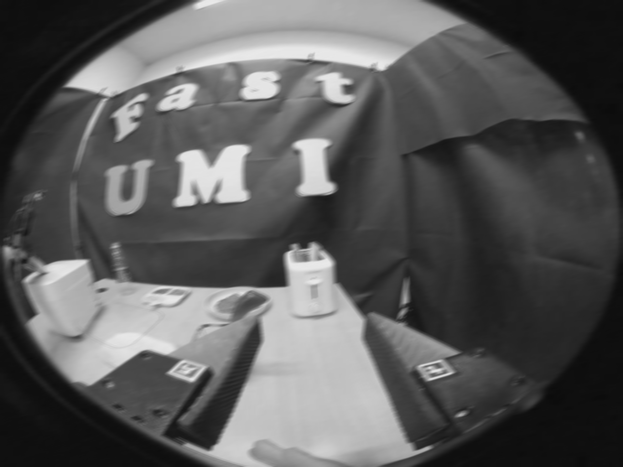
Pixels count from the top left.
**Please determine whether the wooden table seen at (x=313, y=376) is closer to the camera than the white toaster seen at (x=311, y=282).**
Yes.

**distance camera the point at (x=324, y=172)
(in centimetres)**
85.1 cm.

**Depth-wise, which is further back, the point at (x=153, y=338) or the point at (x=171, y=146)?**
The point at (x=171, y=146).

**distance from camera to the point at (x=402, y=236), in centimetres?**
88.9 cm.

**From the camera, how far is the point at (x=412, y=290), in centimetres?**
86.4 cm.

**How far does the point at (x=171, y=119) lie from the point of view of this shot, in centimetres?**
72.1 cm.

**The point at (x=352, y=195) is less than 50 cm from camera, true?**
No.

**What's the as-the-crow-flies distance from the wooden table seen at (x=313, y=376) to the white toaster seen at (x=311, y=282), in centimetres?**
25.5 cm.

